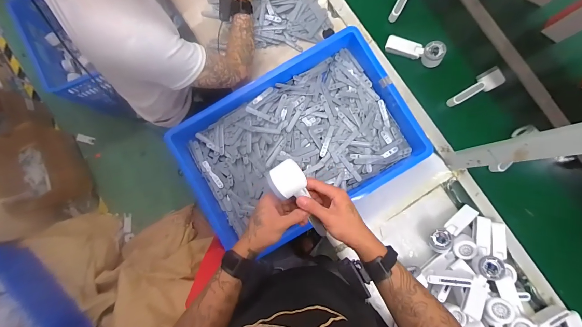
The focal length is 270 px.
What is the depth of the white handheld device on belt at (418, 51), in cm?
83.9
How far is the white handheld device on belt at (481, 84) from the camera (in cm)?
82.4
